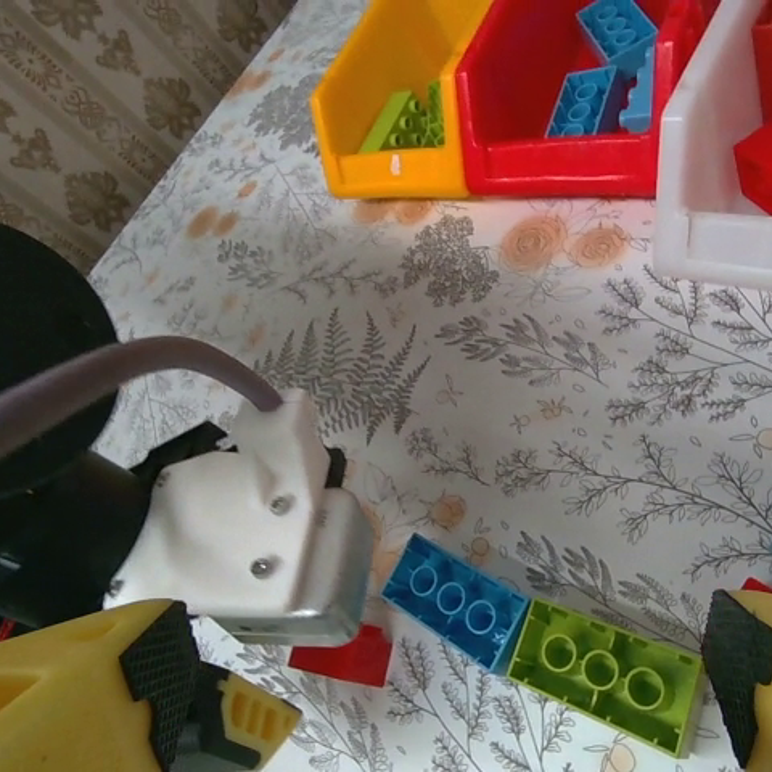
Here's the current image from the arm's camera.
<question>Need to align with the small lime-green plastic brick seen at (636, 684): what's my horizontal and vertical correction?</question>
<answer>right by 6.6 centimeters, then down by 11.2 centimeters</answer>
<question>Using the camera on the wrist, should the hand be nudged up or down to point right at the red container seen at (528, 41)?</question>
<answer>up</answer>
<question>is the red container seen at (528, 41) on the gripper's right side</question>
<answer>yep</answer>
<question>Straight-line distance, gripper fingertips to the blue brick seen at (457, 602)?</question>
<answer>17.7 centimeters</answer>
